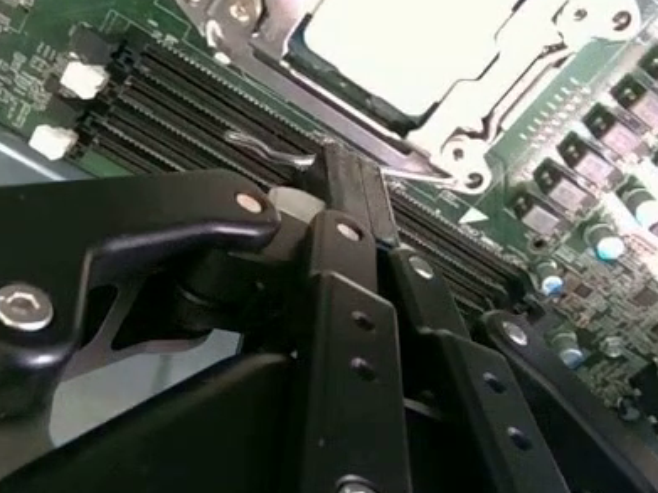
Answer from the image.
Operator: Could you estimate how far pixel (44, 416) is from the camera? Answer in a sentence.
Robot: It's about 75 mm away.
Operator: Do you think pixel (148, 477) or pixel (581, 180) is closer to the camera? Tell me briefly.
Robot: Pixel (148, 477), it seems.
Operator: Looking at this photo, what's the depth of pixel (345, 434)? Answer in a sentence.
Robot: It's 72 mm away.
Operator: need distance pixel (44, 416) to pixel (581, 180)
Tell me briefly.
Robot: 165 mm
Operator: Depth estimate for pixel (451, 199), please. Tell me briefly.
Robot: Estimated at 201 mm.
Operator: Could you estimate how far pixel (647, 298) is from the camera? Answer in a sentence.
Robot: I'd estimate 222 mm.
